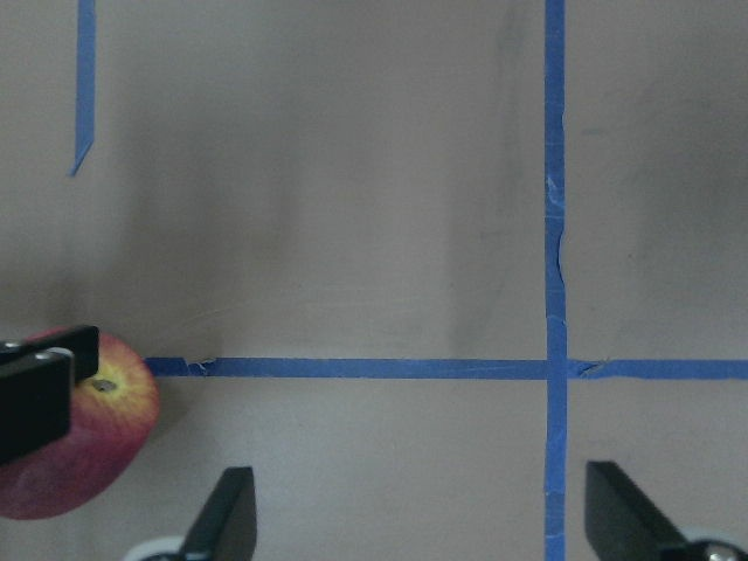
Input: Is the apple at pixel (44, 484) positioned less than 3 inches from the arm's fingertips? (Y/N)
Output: N
